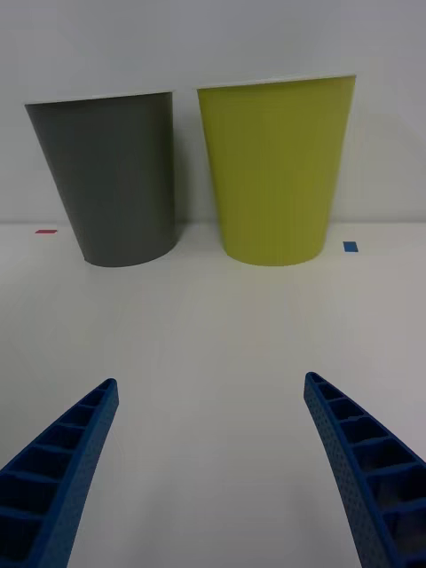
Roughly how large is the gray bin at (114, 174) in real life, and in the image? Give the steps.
Actual span ~ 22.8 cm
Edges: (98, 98), (112, 265)
Span in the image = sqrt((112 - 98)**2 + (265 - 98)**2) = 168 px
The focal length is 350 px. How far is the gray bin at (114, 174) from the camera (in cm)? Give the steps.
Depth = focal length * actual span / span in the image = 350 * 22.8 / 168 = 47.5 cm
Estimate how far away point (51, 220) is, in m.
0.730
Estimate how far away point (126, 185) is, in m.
0.464
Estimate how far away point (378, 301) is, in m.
0.406
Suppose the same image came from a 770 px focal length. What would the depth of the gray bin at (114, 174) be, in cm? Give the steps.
Depth = focal length * actual span / span in the image = 770 * 22.8 / 168 = 104.5 cm
